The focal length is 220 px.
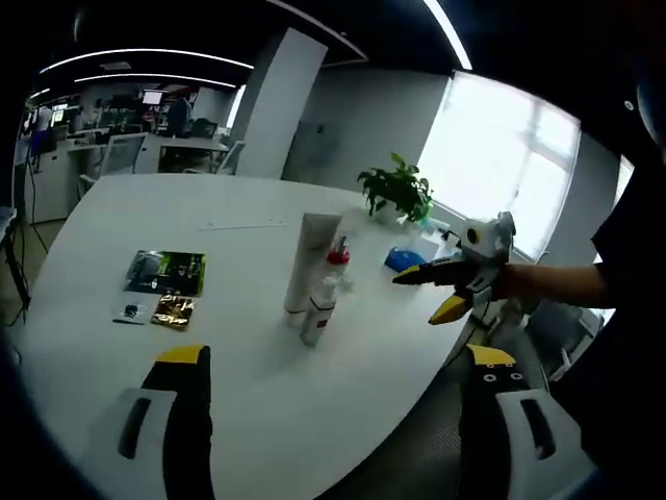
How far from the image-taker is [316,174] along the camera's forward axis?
3.466 m

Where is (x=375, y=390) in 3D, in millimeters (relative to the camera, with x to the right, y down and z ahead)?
(55, 204, 271)

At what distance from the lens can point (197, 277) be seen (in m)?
0.338

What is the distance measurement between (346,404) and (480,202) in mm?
2438

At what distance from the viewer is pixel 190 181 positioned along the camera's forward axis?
0.758 metres

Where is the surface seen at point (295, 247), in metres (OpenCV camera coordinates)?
(-0.112, -0.007, 0.575)

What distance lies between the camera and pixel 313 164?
11.454 feet

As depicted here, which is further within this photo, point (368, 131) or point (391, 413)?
point (368, 131)

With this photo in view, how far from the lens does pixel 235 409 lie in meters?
0.182

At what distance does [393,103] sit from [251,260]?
2.999 metres

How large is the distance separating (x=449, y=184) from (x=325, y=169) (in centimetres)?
193.3

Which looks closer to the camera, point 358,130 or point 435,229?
point 435,229

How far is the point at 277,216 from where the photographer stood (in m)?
0.728

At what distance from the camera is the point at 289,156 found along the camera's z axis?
3.868m

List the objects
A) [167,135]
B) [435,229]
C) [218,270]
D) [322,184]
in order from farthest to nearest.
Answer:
1. [322,184]
2. [167,135]
3. [435,229]
4. [218,270]

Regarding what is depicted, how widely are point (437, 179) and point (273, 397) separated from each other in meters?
2.619

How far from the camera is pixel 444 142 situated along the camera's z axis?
2146 millimetres
